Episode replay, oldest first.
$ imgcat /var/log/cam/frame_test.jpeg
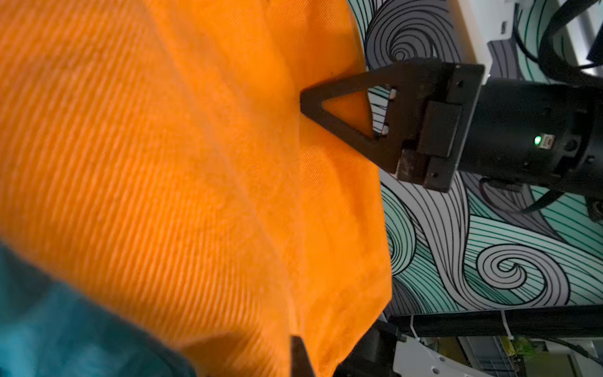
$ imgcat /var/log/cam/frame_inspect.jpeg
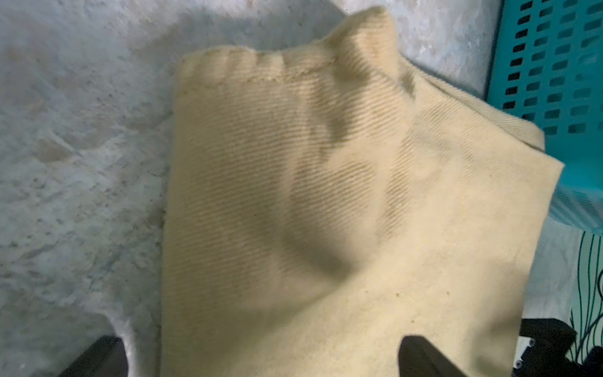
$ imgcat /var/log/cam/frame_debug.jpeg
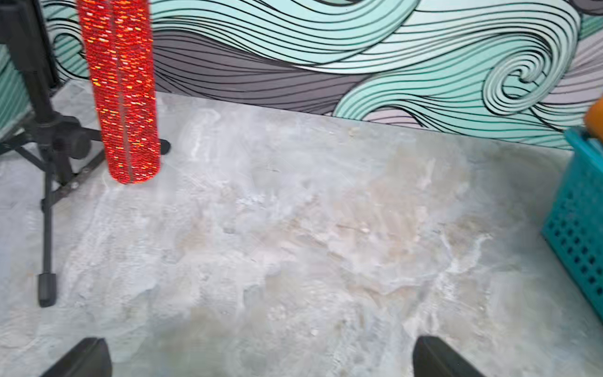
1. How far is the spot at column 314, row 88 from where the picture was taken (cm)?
50.2cm
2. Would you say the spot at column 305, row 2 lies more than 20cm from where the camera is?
Yes
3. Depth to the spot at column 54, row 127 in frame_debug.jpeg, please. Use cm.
23.0cm
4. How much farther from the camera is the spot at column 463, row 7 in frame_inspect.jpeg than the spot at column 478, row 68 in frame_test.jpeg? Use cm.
6.3cm
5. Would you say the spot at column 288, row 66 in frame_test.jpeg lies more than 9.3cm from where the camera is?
Yes
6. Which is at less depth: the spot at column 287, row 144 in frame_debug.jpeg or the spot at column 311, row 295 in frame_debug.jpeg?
The spot at column 311, row 295 in frame_debug.jpeg
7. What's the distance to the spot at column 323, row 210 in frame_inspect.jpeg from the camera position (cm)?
10.9cm
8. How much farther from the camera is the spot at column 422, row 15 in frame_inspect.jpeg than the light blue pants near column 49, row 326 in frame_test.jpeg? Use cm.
5.8cm
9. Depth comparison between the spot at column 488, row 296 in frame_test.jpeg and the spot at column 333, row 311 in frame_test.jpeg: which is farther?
The spot at column 488, row 296 in frame_test.jpeg
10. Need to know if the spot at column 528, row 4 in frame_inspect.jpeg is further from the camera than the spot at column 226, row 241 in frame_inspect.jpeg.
Yes
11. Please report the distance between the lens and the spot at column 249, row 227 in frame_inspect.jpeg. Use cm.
10.3cm
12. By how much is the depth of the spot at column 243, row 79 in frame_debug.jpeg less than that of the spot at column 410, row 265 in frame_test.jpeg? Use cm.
20.9cm
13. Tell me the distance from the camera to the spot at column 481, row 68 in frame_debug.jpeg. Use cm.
51.2cm
